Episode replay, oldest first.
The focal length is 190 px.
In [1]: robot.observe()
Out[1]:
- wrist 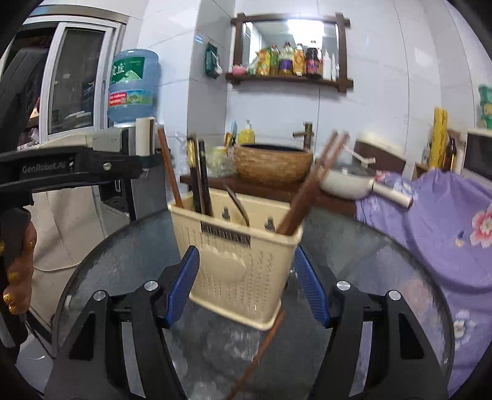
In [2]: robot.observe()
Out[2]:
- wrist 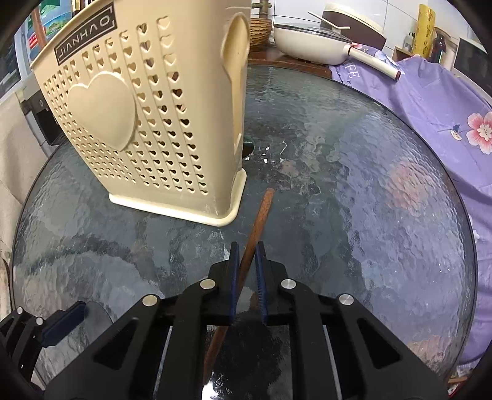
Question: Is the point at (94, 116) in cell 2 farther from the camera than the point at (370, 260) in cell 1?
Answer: no

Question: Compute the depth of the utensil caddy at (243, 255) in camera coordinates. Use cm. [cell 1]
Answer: 17.5 centimeters

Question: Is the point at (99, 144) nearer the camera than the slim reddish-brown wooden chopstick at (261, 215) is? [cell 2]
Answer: yes

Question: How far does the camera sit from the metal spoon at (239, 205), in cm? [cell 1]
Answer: 22.8 centimeters

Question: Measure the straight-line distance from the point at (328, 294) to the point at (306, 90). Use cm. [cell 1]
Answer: 116.1 centimeters

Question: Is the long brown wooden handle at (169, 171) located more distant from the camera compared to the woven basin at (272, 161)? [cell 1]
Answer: no

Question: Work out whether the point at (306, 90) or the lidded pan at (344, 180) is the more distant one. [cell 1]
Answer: the point at (306, 90)

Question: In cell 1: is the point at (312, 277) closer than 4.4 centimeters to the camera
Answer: no

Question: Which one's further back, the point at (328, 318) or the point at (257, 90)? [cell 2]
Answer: the point at (257, 90)

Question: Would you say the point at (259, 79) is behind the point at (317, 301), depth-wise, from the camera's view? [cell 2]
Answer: yes

